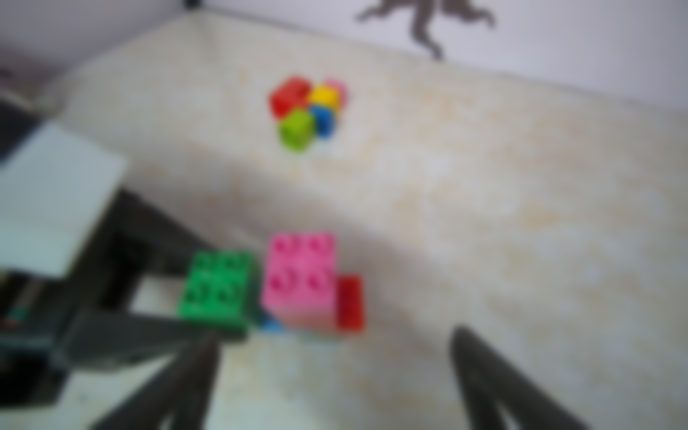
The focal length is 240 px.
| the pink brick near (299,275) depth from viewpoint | 10.9 centimetres |
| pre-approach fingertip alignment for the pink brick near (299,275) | left by 1.7 centimetres; up by 1.3 centimetres |
